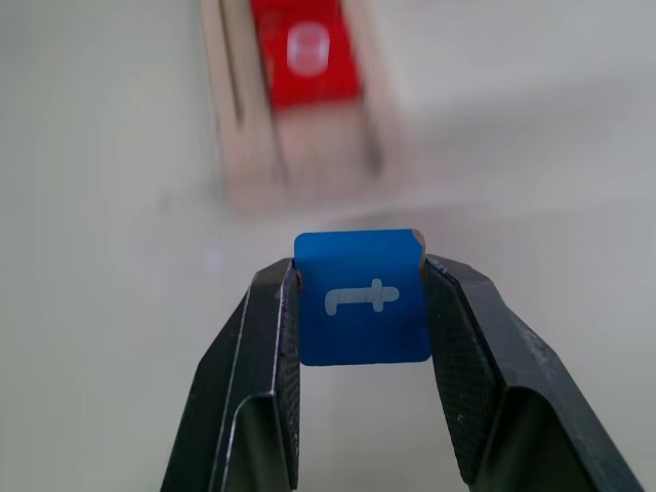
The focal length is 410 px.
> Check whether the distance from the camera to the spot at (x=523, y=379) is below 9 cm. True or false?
True.
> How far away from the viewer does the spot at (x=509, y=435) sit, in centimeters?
Around 6.0 cm.
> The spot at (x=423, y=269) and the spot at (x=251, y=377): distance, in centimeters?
Estimated: 5.0 cm.
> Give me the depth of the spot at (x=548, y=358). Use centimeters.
Maybe 6.2 cm.
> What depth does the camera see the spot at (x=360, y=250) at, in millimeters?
Depth: 96 mm.
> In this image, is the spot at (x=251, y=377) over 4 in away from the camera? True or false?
False.
